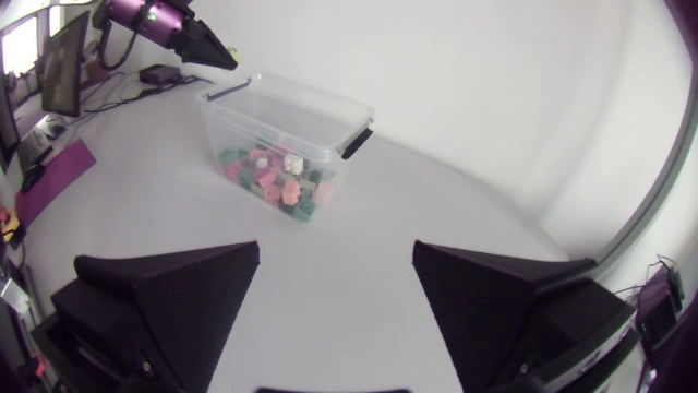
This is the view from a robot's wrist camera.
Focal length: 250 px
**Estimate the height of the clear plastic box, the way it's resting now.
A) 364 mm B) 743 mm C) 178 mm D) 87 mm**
C) 178 mm

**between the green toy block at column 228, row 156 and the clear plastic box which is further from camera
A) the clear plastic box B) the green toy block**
B) the green toy block

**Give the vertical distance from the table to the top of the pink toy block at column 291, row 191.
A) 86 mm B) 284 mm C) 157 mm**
A) 86 mm

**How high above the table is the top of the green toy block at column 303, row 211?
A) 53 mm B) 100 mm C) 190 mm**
A) 53 mm

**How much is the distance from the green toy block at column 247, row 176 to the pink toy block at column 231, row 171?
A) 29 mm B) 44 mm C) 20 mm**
B) 44 mm

